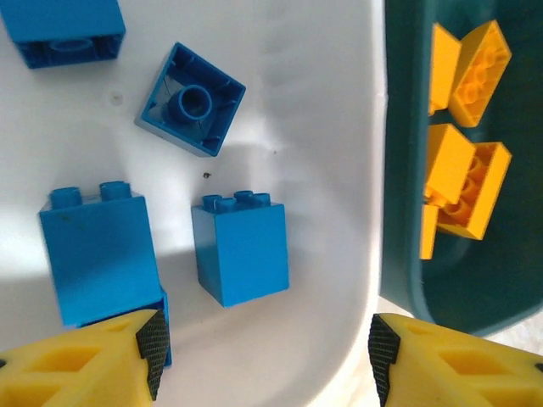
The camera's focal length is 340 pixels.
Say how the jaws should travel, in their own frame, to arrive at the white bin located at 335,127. right: 28 millimetres; up: 41 millimetres; forward: 70 millimetres
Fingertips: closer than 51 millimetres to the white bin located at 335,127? nope
